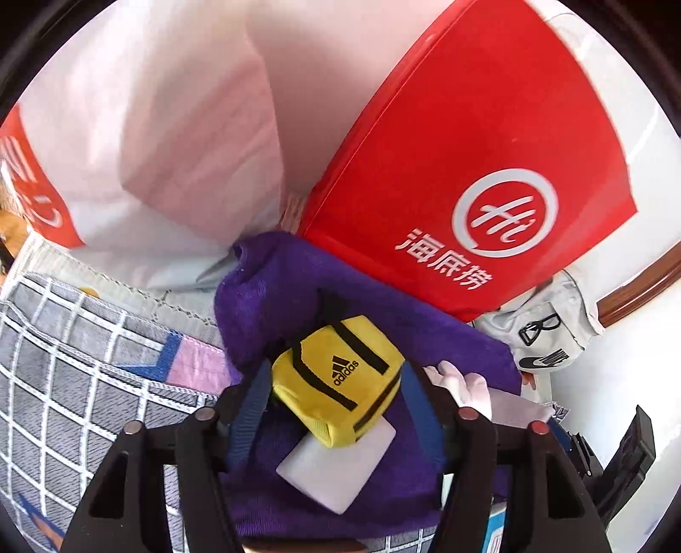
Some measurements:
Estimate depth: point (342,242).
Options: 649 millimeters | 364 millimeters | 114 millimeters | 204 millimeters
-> 204 millimeters
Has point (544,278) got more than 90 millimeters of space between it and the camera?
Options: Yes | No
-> Yes
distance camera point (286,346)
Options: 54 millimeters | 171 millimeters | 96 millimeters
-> 171 millimeters
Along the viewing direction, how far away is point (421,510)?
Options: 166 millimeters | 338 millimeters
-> 166 millimeters
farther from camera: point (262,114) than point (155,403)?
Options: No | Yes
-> No
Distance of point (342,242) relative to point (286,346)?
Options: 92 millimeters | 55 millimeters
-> 92 millimeters
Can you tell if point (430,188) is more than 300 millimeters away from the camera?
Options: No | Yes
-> No
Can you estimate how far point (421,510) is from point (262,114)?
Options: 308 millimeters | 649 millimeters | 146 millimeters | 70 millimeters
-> 308 millimeters
